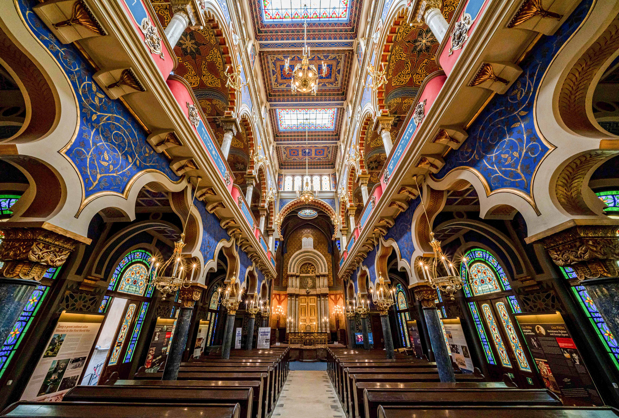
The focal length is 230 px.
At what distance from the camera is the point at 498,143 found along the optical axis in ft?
10.3

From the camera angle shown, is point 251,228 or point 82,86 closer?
point 82,86

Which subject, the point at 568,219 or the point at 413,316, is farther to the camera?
the point at 413,316

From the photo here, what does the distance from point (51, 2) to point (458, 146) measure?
209 inches

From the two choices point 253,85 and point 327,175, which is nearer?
point 253,85

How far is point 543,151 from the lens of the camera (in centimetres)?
255

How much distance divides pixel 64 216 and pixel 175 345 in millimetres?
4148

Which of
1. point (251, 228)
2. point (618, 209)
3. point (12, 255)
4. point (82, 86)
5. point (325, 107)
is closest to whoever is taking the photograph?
point (12, 255)

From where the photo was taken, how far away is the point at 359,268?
1145cm

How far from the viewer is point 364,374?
4.65m

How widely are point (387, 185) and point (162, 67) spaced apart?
16.0 feet

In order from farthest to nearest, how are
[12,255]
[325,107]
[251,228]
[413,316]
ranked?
1. [325,107]
2. [413,316]
3. [251,228]
4. [12,255]

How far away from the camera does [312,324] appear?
17328 mm

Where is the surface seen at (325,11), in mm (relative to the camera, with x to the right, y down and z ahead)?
(727, -8756, 10344)

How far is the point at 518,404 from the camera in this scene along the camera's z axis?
2.84 meters

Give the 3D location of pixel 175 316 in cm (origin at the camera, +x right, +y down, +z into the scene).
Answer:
(-564, 451, 981)

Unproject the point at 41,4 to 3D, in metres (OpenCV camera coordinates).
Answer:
(-2.58, -1.96, 2.25)

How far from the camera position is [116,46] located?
2.71 meters

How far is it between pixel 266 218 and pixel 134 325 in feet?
27.6

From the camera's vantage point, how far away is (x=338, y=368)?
22.3 ft

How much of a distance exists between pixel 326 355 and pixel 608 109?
1393 centimetres

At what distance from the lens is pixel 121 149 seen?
3354mm

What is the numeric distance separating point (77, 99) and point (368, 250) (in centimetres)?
910
